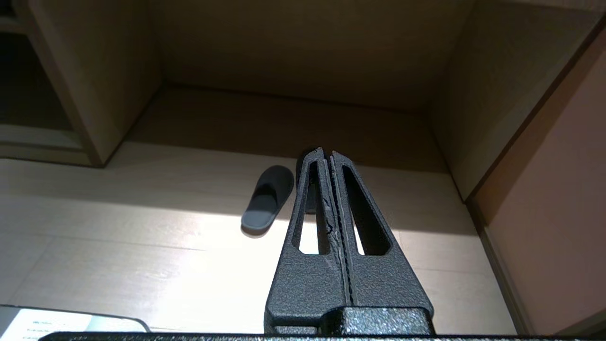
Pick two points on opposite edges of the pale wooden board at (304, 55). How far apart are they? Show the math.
Physical size: about 112.2 cm
Edges: (163, 55), (450, 55)
Size in the image = 450 - 163 = 287 px
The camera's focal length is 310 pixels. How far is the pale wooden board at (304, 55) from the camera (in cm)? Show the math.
Distance = focal length * physical size / size in the image = 310 * 112.2 / 287 = 121.2 cm
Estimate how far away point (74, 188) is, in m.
0.889
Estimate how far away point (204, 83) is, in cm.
128.3
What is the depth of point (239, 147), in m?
1.075
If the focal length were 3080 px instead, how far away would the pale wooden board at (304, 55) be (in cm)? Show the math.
Distance = focal length * physical size / size in the image = 3080 * 112.2 / 287 = 1204.1 cm
